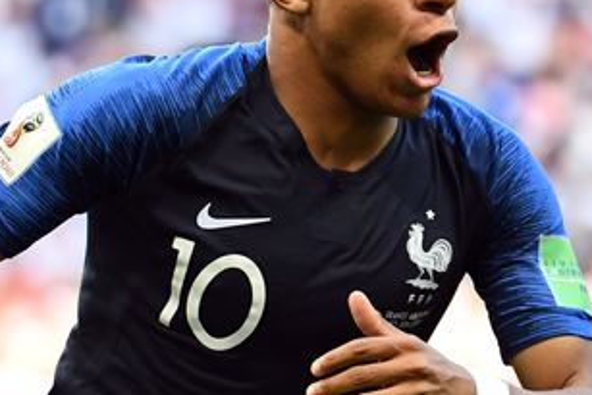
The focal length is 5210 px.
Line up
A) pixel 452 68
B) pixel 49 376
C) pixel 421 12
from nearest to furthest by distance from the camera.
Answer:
pixel 421 12 → pixel 49 376 → pixel 452 68

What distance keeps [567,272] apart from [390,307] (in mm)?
612

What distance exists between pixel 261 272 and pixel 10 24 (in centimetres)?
3771

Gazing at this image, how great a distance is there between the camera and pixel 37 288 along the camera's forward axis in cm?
4247

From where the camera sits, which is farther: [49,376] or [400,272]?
[49,376]

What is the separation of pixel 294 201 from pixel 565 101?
3816 cm

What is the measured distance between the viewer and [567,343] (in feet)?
34.6

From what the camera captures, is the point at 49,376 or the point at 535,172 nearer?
the point at 535,172

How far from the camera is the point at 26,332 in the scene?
41811 millimetres

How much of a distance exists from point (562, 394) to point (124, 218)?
36.7 inches

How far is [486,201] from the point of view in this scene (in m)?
10.6

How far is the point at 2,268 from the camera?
42414 mm

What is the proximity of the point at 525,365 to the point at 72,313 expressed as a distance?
31.6m

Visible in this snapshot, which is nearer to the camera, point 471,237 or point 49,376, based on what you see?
point 471,237

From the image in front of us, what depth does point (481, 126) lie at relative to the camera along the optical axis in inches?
422

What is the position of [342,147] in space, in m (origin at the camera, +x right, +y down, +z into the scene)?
(0.09, -0.10, 10.42)

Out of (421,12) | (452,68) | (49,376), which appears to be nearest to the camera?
(421,12)

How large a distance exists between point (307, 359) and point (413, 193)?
494 mm

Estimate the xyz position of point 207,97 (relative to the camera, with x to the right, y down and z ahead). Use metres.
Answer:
(-0.18, -0.20, 10.29)

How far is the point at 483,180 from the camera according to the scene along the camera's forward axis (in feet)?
34.9

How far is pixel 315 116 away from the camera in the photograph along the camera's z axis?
10417 millimetres

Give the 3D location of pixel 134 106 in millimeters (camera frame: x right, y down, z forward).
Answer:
(-311, -174, 9993)

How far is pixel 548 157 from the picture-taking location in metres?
47.4
